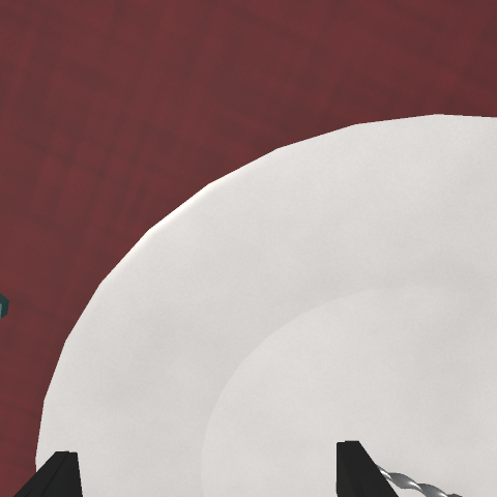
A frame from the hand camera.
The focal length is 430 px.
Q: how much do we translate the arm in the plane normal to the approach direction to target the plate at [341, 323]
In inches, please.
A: 1.7 inches to the right / 0.6 inches up.
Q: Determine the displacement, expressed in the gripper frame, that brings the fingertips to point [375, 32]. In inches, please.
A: 2.0 inches to the right / 4.4 inches up / 2.3 inches forward.
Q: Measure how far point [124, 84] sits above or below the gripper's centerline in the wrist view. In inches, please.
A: 3.8 inches up.
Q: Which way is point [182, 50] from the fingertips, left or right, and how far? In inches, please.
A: 0.4 inches to the left.
